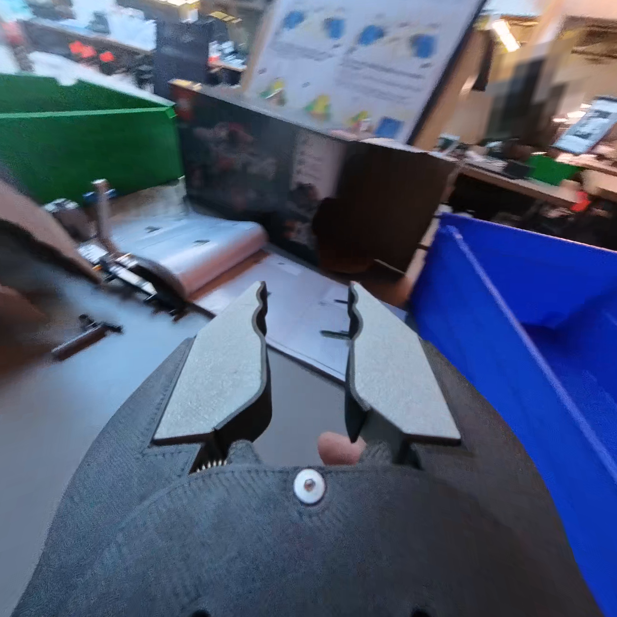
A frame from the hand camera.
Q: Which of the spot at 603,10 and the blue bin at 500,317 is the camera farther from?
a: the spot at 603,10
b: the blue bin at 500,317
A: a
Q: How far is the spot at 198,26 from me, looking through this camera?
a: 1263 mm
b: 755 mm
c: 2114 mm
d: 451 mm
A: a
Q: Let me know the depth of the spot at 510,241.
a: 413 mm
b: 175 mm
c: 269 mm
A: c
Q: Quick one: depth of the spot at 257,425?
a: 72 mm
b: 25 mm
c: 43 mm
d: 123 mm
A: a
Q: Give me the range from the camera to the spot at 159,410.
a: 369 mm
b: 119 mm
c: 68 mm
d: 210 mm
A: c
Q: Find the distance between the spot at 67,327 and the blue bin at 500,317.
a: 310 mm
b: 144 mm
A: a
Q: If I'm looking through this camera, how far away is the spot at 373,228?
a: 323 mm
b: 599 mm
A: a
